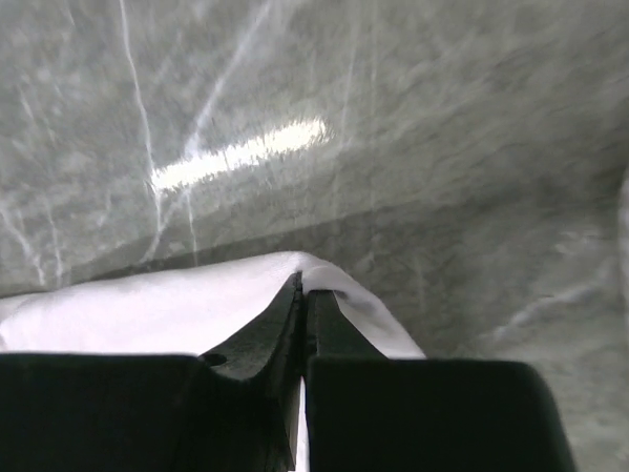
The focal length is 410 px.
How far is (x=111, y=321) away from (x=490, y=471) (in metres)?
0.24

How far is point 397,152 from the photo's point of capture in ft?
0.61

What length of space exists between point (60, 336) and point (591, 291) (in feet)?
0.93

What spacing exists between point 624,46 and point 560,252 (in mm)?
84

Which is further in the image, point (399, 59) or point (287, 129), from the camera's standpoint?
point (287, 129)

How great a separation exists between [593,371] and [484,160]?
0.11 metres

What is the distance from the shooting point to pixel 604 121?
0.526 feet

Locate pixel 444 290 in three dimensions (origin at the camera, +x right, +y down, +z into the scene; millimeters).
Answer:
(63, 26, 198)

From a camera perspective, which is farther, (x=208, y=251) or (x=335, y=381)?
(x=208, y=251)

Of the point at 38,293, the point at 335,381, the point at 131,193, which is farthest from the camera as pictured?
the point at 38,293

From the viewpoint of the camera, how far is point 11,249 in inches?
10.52

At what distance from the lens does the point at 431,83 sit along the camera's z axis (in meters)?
0.17

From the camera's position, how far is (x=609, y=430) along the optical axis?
196 millimetres

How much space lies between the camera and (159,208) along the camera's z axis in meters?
0.23

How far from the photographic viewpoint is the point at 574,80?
159 mm

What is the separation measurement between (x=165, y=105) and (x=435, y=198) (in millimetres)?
141

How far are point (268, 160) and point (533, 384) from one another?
0.597 ft

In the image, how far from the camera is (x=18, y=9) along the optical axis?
216 millimetres

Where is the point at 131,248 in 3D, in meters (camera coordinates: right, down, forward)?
(-0.106, 0.007, 0.241)

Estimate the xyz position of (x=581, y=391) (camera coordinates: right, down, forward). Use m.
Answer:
(0.128, 0.075, 0.194)

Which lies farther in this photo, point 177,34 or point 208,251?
point 208,251

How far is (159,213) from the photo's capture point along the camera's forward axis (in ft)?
0.75

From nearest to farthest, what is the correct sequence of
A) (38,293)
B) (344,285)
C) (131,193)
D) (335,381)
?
1. (335,381)
2. (344,285)
3. (131,193)
4. (38,293)
